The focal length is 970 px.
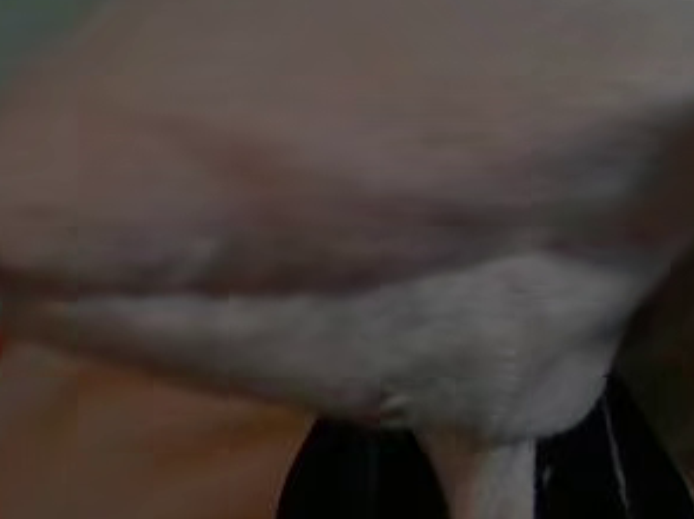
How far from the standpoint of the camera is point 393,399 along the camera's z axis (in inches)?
2.76

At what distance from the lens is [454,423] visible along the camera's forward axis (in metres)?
0.071

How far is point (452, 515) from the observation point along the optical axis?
0.233 ft

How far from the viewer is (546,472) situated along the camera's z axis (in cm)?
7.3
